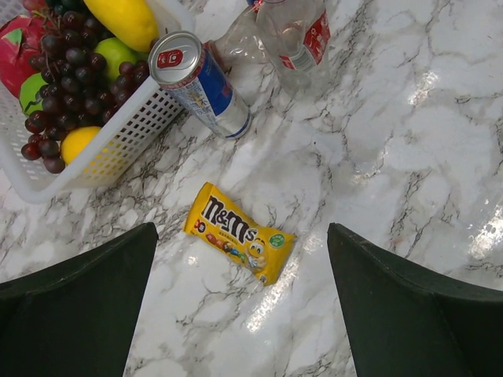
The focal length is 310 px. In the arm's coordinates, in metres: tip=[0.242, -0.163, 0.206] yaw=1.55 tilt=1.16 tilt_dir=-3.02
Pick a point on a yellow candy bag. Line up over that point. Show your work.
Yellow candy bag: pixel (255, 247)
Where the gripper would land: (306, 254)
Gap right in the image ≈ -0.046 m
Gap up in the image ≈ 0.006 m
Image right, in the arm's axes = (cos(yaw), sin(yaw)) = (cos(1.55), sin(1.55)) = (0.021, 1.000)
Image up, in the arm's axes = (-sin(yaw), cos(yaw)) = (-1.000, 0.021)
Move = gap right × image right + gap up × image up = -0.046 × (0.021, 1.000) + 0.006 × (-1.000, 0.021) = (-0.007, -0.046) m
Goal = tip + move = (0.242, -0.163) + (-0.007, -0.046) = (0.235, -0.209) m
Distance to move = √((-0.007)² + (-0.046)²) = 0.047 m
Lined up before the move (within 0.02 m)? 0.047 ≥ 0.02, so no
